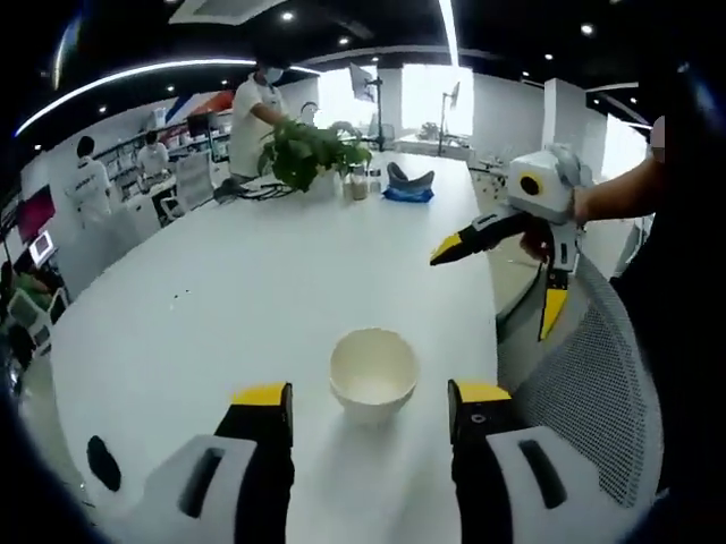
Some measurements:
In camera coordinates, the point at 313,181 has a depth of 78.6cm.
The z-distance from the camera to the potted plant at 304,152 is 65.6cm.
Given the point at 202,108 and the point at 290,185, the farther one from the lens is the point at 202,108.
